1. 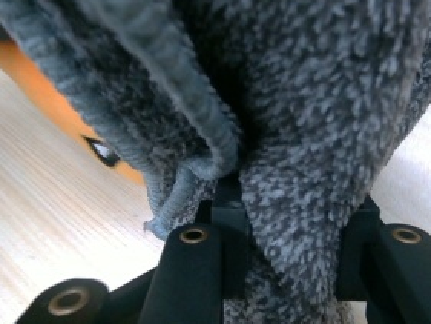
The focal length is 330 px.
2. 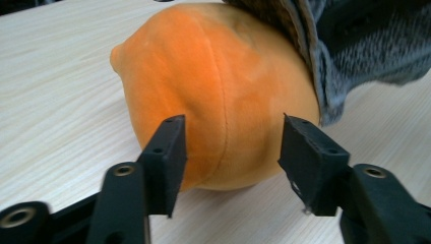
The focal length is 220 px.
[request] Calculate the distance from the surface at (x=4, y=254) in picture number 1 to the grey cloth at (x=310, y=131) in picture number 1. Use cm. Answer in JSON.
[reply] {"value_cm": 18.4}
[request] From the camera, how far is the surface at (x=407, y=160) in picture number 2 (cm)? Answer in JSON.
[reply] {"value_cm": 19.0}
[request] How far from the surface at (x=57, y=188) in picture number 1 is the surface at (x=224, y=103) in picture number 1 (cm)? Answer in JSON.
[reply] {"value_cm": 14.8}
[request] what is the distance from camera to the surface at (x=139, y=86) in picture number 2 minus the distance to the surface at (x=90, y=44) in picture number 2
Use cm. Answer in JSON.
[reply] {"value_cm": -17.9}
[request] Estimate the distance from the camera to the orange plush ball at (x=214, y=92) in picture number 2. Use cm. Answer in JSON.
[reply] {"value_cm": 9.1}
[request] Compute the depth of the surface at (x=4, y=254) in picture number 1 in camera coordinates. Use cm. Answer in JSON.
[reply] {"value_cm": 18.5}
